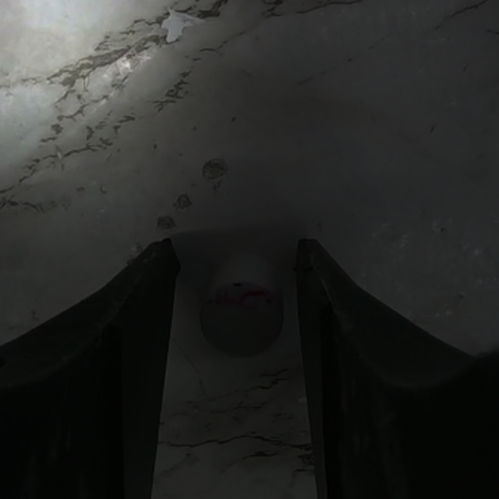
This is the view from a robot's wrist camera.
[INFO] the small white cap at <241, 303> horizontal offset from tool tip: right by 0.002 m
